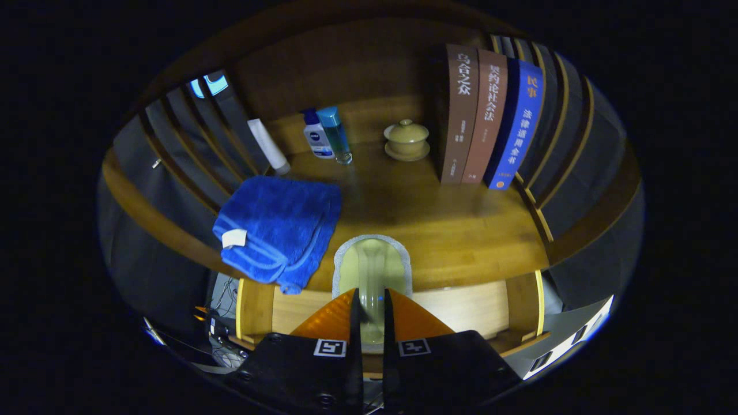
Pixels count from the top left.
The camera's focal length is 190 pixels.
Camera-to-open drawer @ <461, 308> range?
27.8 cm

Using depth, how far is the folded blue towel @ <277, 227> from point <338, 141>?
21.6 cm

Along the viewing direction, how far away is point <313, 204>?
24.8 cm

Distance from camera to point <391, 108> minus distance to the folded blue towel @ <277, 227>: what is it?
9.5 cm

